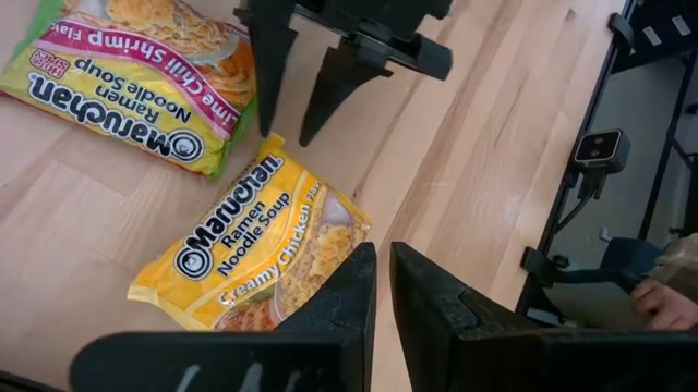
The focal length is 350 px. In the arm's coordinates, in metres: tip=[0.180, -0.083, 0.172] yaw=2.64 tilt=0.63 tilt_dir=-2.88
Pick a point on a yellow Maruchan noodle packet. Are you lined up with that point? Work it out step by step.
Yellow Maruchan noodle packet: at (241, 272)
Where the gripper would land if it went straight down: (266, 240)
Error right in the picture ≈ -0.017 m
Error up in the picture ≈ -0.021 m
Picture right, in the arm's axes = (cos(yaw), sin(yaw)) = (cos(2.64), sin(2.64)) = (-0.877, 0.481)
Picture up, in the arm's axes = (-sin(yaw), cos(yaw)) = (-0.481, -0.877)
Move = error right × picture right + error up × picture up = -0.017 × (-0.877, 0.481) + (-0.021) × (-0.481, -0.877) = (0.025, 0.010) m
Target = tip + move = (0.180, -0.083) + (0.025, 0.010) = (0.205, -0.073) m
Length of the move = √(0.025² + 0.010²) = 0.027 m
Lined up (within 0.02 m)? 0.027 ≥ 0.02, so no
